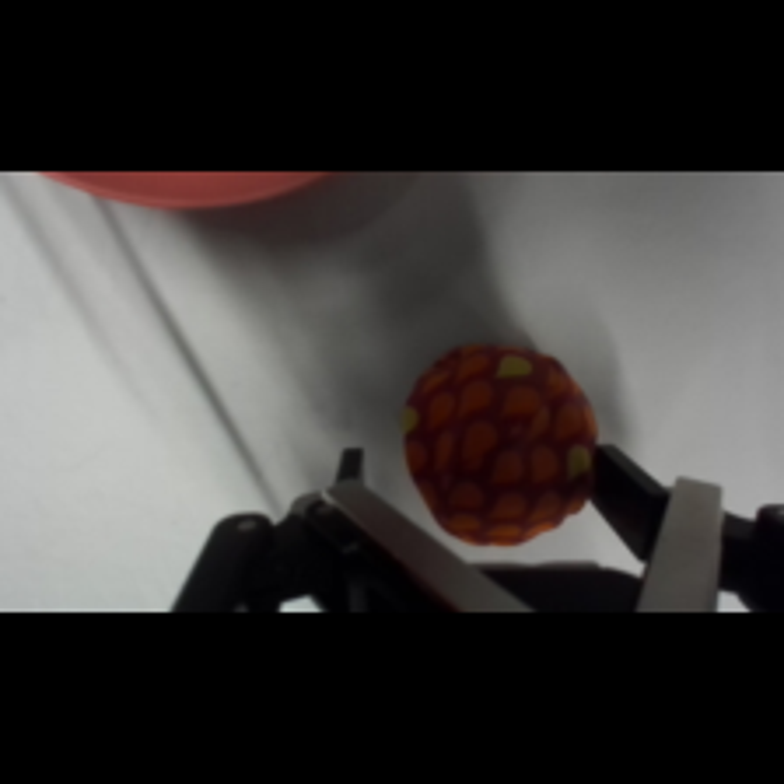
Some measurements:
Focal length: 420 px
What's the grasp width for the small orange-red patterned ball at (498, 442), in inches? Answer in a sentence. The breadth of the small orange-red patterned ball at (498, 442) is about 2.4 in.
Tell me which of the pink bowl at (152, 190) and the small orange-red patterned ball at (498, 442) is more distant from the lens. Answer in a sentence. Of the pink bowl at (152, 190) and the small orange-red patterned ball at (498, 442), the more remote from the camera is the small orange-red patterned ball.
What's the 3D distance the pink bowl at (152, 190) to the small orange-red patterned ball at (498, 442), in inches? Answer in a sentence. The actual distance between the pink bowl at (152, 190) and the small orange-red patterned ball at (498, 442) is close to 4.8 in.
